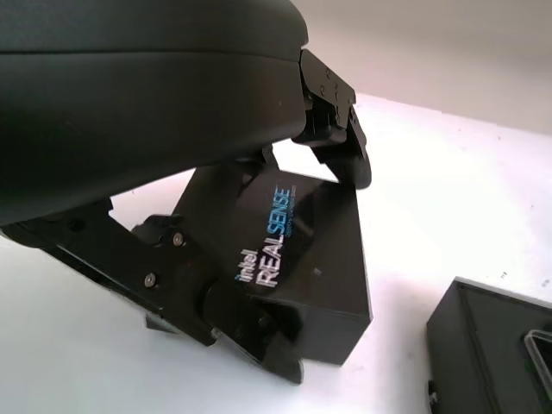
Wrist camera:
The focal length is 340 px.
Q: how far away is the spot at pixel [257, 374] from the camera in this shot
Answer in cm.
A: 13.9 cm.
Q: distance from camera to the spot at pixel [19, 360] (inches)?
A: 4.9 in.
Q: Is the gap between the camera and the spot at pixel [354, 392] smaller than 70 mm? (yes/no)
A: No.
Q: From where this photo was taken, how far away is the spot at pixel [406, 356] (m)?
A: 0.153 m.
